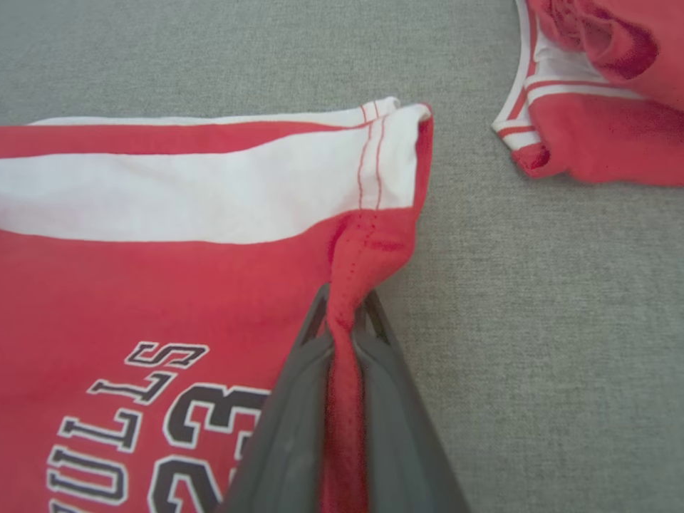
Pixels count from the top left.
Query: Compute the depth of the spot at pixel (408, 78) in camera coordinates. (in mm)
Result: about 171 mm
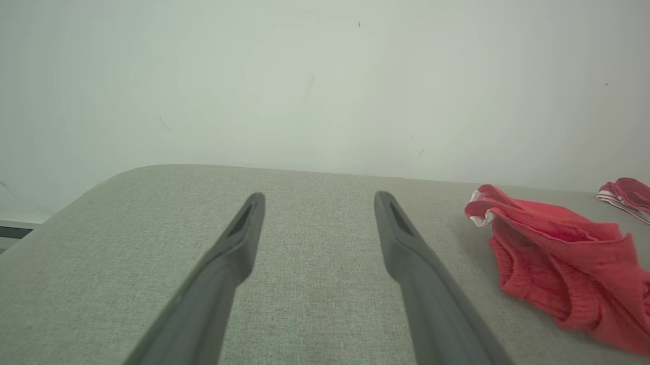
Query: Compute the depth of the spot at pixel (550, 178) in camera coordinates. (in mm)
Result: about 678 mm
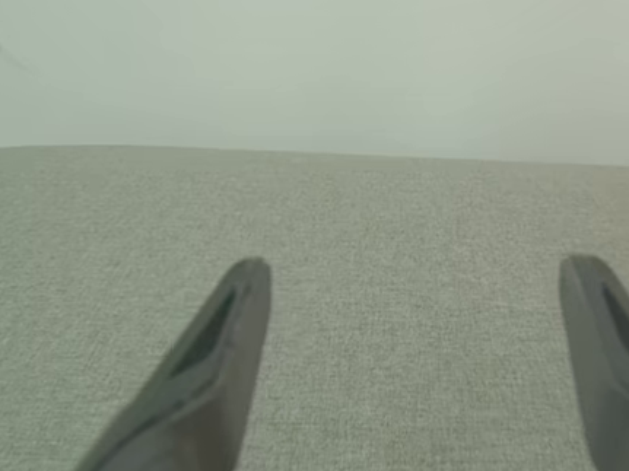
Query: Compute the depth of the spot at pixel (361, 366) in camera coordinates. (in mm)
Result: about 271 mm
